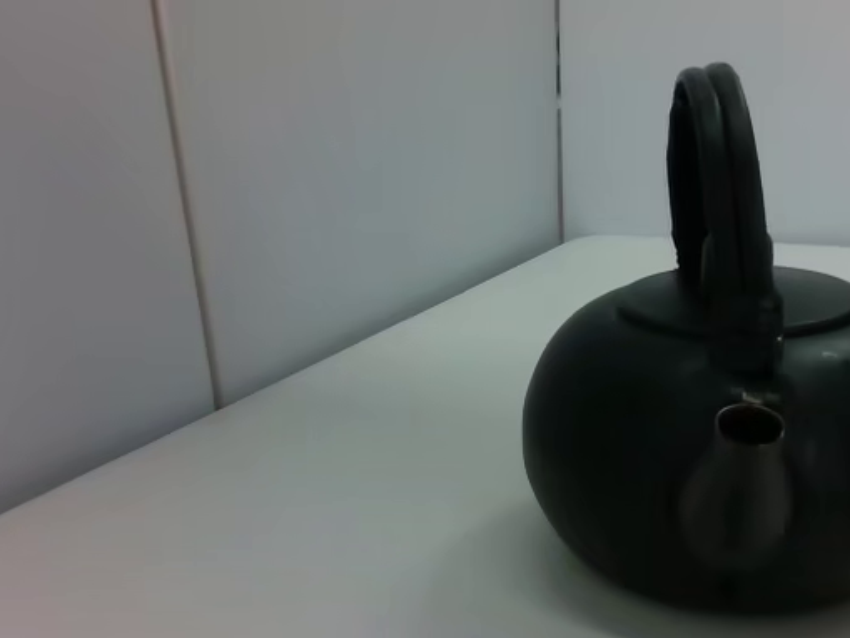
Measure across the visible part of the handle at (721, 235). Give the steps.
Actual size ~ 8.8 cm
Edge pixels: (694, 66), (743, 373)
Size in the image = sqrt((743 - 694)**2 + (373 - 66)**2) = 311 px
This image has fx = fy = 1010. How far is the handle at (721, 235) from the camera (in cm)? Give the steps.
Distance from the camera = focal length * actual size / size in the image = 1010 * 8.8 / 311 = 28.6 cm
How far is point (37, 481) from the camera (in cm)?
43.2
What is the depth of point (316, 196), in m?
0.552
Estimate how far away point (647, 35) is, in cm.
73.7
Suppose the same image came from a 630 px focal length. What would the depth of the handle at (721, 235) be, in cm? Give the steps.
Distance from the camera = focal length * actual size / size in the image = 630 * 8.8 / 311 = 17.8 cm
